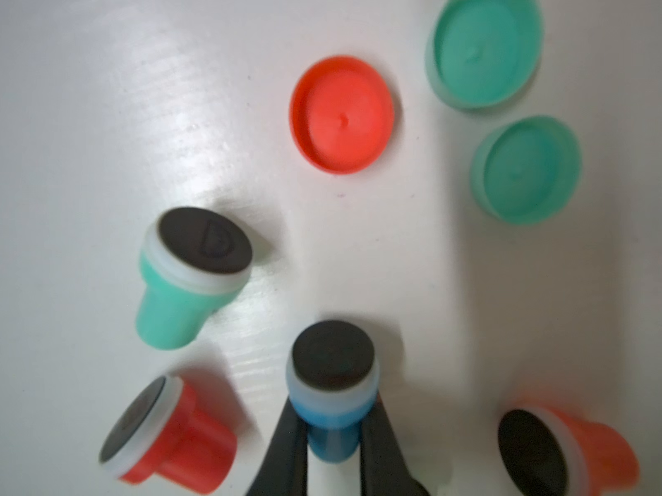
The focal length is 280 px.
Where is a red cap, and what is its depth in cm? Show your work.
Pixel: (341, 102)
Opposite edges: (291, 129), (392, 100)
Span in pixels = sqrt((392 - 291)^2 + (129 - 100)^2) = 105 px
Actual span: about 2.7 cm
Depth = focal length * actual span / span in pixels = 280 * 2.7 / 105 = 7.2 cm
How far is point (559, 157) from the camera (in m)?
0.077
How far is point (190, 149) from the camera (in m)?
0.079
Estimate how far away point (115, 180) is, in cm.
8.1
